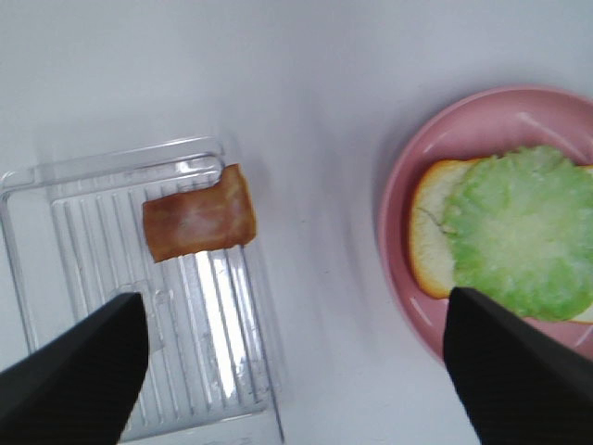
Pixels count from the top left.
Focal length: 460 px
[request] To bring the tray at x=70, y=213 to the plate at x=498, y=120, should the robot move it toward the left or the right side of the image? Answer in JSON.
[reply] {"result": "right"}
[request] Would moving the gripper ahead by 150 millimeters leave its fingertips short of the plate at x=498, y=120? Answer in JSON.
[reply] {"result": true}
